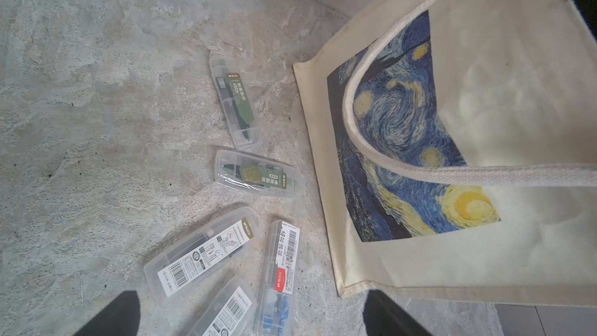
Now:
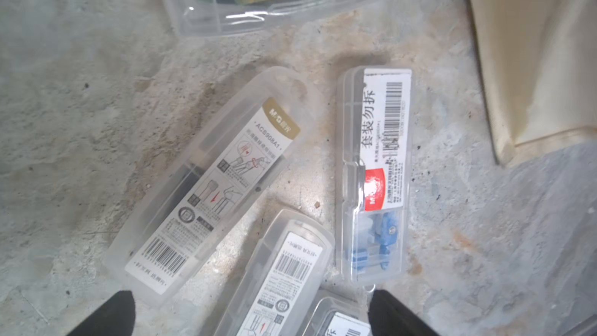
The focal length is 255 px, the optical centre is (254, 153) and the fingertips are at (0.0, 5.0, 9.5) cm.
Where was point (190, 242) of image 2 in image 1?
[192, 271]
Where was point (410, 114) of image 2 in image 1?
[298, 249]
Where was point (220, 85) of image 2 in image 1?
[223, 206]
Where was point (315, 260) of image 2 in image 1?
[246, 309]
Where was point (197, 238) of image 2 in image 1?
[196, 270]
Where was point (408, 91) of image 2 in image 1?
[298, 237]
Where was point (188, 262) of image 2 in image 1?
[187, 283]
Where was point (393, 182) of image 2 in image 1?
[288, 278]
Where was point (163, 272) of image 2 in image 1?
[174, 283]
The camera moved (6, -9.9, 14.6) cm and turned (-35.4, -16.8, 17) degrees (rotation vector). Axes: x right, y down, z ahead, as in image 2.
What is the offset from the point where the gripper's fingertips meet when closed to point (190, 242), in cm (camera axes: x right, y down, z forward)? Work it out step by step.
In image 1: (192, 271)
Lens distortion: small
With the camera's turn undone = (192, 271) rotated by (35.4, 16.8, -17) degrees = (282, 107)
Shift in y = 107 - 242 = -135 px
Pixels from centre = 107 - 153 = -46 px
Depth = (focal length · move down - pixels from centre · move ahead) / shift = (255 · (-9.9) - (-46) · 14.6) / (-135) = (-2524.5 - (-671.6)) / (-135) = -1852.9 / (-135) = 13.7 cm
Right of the camera ≈ -3.4 cm
Down from the camera ≈ 4.5 cm
Offset = (right, down, depth) - fingertips = (-3.4, 4.5, 13.7) - (0.0, 5.0, 9.5) = (-3.4, -0.5, 4.2) cm
Is that point where the fingertips would close? no
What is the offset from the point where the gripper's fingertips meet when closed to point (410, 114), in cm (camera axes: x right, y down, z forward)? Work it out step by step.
In image 1: (298, 249)
Lens distortion: small, but non-square pixels can throw off triangulation
Depth ≈ 14.7 cm
Right of the camera = (x - centre x) · depth / focal length = (410 - 254) · 14.7 / 255 = 9.0 cm
Down from the camera = (y - centre y) · depth / focal length = (114 - 153) · 14.7 / 255 = -2.2 cm
Offset = (right, down, depth) - fingertips = (9.0, -2.2, 14.7) - (0.0, 5.0, 9.5) = (9.0, -7.2, 5.2) cm
Is that point where the fingertips would close? no
